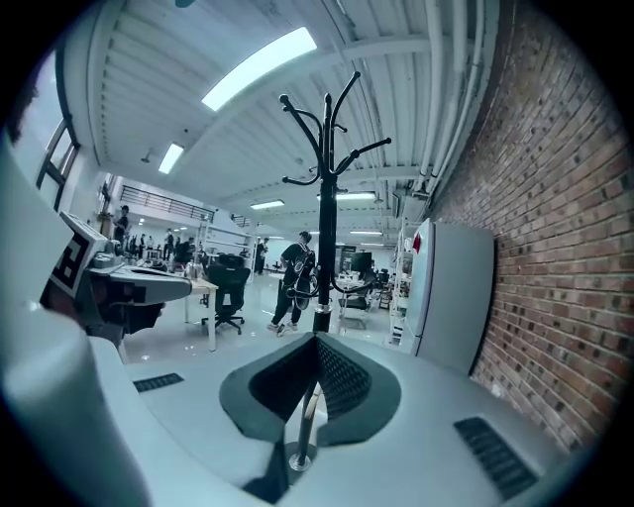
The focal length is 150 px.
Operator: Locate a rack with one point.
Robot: <324, 218>
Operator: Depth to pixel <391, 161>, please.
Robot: Close to 7.2 feet.
